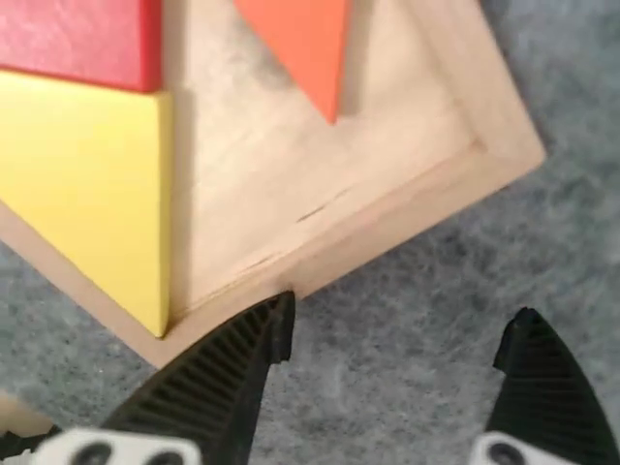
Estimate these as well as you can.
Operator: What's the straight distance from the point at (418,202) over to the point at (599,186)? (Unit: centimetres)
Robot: 4.1
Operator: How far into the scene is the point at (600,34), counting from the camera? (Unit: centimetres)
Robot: 8.7
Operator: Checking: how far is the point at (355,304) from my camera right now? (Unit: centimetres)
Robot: 12.2
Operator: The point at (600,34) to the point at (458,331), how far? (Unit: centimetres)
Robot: 7.9
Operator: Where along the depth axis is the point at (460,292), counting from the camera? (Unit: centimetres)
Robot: 11.7
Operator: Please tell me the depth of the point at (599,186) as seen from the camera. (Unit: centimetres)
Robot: 10.2
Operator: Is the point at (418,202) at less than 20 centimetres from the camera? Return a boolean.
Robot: True
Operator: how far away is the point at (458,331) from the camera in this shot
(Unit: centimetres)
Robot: 12.4
